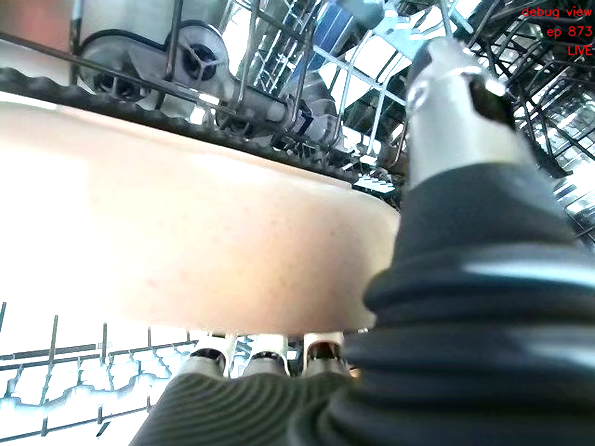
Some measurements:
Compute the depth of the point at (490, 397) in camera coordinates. about 0.042 m
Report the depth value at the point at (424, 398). about 0.046 m
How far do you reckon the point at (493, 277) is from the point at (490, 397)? about 0.018 m
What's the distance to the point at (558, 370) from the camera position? about 0.040 m
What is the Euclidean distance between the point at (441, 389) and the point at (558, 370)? about 0.016 m
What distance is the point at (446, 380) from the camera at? about 0.045 m
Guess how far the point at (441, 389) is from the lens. about 0.046 m
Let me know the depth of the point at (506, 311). about 0.045 m
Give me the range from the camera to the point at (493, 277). about 0.047 m
